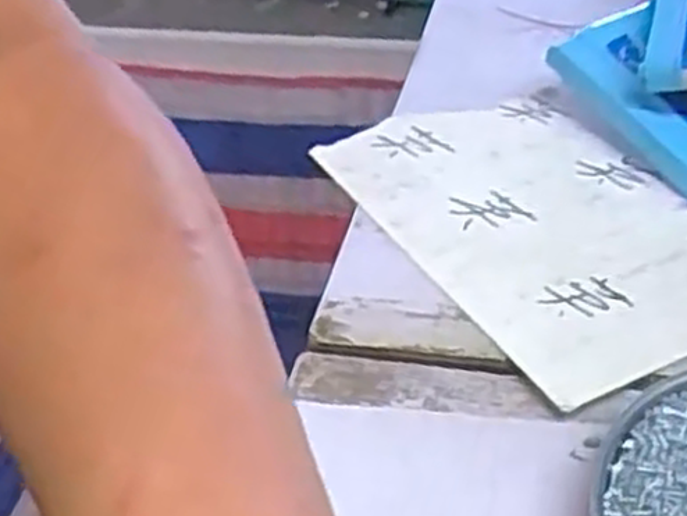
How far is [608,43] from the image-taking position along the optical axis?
536mm

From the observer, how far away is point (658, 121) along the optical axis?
49.7cm

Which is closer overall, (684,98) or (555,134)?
(684,98)

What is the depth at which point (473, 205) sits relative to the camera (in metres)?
0.49

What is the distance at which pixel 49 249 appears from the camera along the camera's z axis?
10.38 inches

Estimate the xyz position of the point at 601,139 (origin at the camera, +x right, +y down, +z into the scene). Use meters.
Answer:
(0.134, -0.061, 0.530)

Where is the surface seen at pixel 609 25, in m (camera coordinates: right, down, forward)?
(0.141, -0.123, 0.538)

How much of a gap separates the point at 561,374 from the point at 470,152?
16.9 cm

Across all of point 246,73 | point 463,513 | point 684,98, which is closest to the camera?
point 463,513

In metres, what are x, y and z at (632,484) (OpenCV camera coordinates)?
(0.095, 0.075, 0.338)

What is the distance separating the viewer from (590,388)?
38.6 centimetres

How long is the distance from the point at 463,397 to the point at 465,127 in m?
0.20

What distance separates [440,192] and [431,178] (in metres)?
0.01

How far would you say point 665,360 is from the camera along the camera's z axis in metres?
0.40

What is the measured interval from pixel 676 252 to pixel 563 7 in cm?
27.1

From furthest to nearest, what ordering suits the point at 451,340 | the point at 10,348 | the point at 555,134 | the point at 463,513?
the point at 555,134 → the point at 451,340 → the point at 463,513 → the point at 10,348

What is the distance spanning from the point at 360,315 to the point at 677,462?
14.5 centimetres

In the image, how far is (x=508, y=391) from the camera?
1.309ft

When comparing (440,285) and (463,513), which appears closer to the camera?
(463,513)

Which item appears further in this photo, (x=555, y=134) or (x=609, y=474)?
(x=555, y=134)

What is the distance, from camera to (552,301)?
1.408 feet

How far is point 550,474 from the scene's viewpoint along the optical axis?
37.0cm

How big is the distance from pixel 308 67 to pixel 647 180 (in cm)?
76.9
